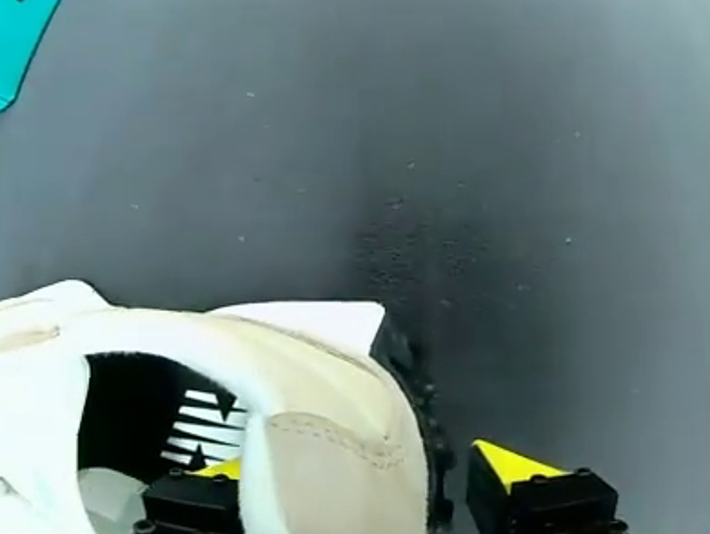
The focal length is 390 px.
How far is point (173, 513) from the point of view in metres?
0.07

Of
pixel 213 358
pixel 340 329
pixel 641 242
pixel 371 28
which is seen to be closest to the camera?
pixel 213 358

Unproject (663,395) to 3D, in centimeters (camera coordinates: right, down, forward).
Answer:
(16.0, 6.3, 14.4)

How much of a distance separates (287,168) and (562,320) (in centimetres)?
14.0

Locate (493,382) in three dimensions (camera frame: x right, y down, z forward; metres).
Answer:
(0.059, 0.049, 0.151)

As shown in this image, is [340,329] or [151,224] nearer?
[340,329]

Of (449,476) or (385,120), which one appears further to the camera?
(385,120)

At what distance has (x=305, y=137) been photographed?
0.17 meters

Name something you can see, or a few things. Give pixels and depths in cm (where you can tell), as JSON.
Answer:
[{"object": "dark counter", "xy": [531, 128], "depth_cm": 16.4}, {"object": "cream-white leather sneaker", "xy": [24, 402]}]

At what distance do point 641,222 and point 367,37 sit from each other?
0.557 feet

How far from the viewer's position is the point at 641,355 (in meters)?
0.15

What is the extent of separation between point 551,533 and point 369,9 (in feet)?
0.76

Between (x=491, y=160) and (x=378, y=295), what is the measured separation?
0.08 metres

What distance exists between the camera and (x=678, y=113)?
161mm

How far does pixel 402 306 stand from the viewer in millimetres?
157

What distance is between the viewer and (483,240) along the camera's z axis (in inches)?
6.24

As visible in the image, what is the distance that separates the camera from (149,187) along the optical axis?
17.0cm

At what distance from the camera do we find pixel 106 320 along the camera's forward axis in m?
0.08
